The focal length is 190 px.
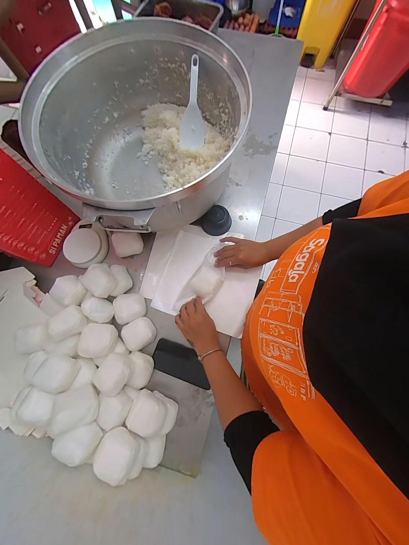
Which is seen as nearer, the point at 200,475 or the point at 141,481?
the point at 141,481

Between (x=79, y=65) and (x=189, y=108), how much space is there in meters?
0.27

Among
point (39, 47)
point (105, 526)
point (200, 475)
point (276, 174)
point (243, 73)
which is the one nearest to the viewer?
point (105, 526)

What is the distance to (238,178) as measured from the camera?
63.8 cm

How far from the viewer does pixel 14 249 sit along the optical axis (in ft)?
1.56

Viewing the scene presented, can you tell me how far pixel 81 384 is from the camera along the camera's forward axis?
43.2 centimetres

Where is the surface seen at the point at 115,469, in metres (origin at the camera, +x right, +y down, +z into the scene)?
(-0.168, 0.373, 0.365)

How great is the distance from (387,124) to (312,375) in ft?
7.63

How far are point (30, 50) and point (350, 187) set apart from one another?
185.0cm

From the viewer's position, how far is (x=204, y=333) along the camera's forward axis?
470 millimetres

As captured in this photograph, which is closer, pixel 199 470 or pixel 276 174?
pixel 199 470

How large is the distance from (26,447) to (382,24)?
2.49 meters

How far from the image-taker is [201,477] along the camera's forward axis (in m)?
0.46

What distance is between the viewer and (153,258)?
0.58 m

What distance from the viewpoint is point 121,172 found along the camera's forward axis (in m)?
0.61

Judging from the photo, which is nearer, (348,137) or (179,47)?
(179,47)

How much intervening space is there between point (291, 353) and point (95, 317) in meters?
0.46

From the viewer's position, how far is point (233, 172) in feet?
2.10

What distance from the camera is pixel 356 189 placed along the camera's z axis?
145.5cm

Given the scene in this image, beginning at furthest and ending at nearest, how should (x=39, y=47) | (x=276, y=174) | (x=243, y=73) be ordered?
(x=276, y=174), (x=39, y=47), (x=243, y=73)

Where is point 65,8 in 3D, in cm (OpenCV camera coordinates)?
(-44.1, -83.8, 61.0)

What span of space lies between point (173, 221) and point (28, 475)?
0.58m

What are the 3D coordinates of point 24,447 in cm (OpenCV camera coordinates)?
(-38.4, 37.4, 41.1)
